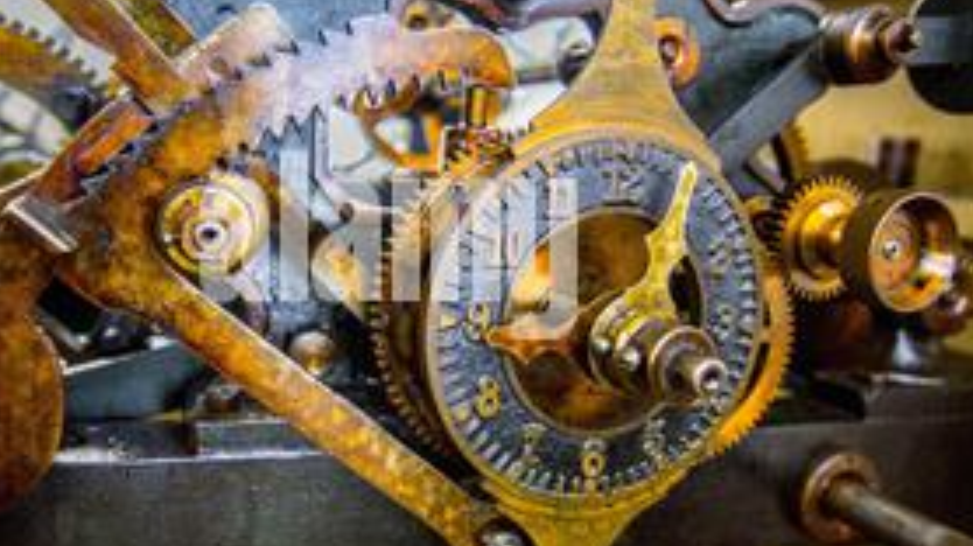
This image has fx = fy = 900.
Of the small cogwheel at pixel (813, 236) and pixel (425, 253), the one sitting further away is the small cogwheel at pixel (813, 236).
Relative to the camera, pixel (635, 141) sits at a depth of five hundred twenty-three millimetres.
Seen from the camera, pixel (628, 344) lies at a depth of four hundred eighty-two millimetres.
